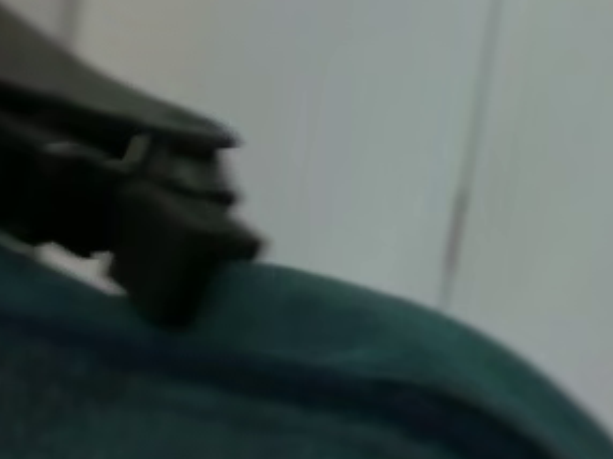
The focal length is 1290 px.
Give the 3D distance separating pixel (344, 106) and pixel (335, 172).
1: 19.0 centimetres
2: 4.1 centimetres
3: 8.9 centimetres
2
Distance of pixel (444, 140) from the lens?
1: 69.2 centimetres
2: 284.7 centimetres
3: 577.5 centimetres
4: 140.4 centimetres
1
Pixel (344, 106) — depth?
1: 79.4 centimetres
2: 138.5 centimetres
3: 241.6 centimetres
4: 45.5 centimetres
1
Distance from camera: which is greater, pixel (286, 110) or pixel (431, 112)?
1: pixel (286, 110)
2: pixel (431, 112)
1
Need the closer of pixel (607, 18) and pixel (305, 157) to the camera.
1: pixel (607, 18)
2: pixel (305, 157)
1
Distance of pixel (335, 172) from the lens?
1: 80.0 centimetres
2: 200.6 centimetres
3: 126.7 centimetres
1
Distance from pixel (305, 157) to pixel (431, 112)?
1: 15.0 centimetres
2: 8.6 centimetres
1
